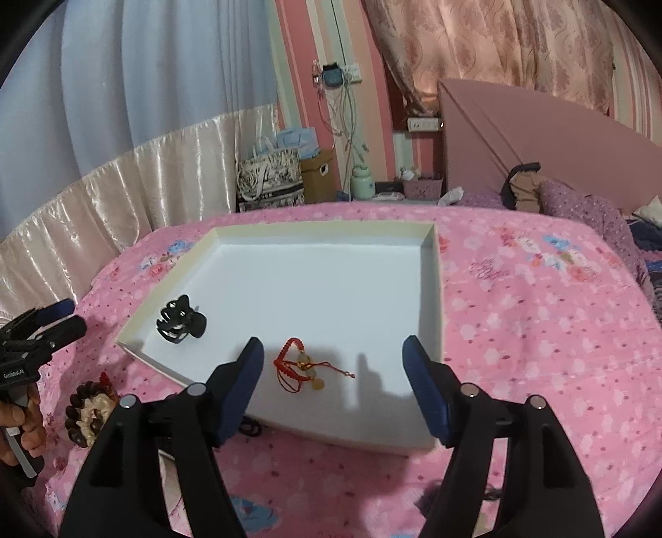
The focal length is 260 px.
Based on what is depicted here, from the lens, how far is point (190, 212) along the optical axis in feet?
2.362

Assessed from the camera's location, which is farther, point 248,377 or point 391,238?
point 391,238

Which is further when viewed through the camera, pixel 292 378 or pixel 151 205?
pixel 151 205

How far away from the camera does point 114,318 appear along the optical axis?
28.8 centimetres

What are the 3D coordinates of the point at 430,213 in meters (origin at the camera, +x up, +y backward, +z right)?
(0.086, -0.344, 0.144)

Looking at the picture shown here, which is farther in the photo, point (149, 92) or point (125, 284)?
point (149, 92)

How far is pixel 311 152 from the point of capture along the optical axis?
1059 millimetres

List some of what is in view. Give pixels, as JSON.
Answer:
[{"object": "shallow white tray", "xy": [435, 290]}, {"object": "pink headboard", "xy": [538, 137]}, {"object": "red cord bracelet", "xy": [302, 368]}]

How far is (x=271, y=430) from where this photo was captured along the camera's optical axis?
15.8 centimetres

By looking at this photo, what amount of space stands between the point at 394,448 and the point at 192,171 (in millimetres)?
836

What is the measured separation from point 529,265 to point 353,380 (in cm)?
22.7

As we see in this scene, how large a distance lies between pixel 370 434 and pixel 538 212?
100.3cm

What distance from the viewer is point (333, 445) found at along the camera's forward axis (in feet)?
0.475

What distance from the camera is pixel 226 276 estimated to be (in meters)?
0.323

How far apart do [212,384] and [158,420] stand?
0.025 m

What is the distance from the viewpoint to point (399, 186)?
1171 millimetres

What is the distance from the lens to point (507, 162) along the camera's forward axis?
2.783 ft

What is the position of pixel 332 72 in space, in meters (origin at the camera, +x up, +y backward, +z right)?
(0.905, -0.893, 0.003)
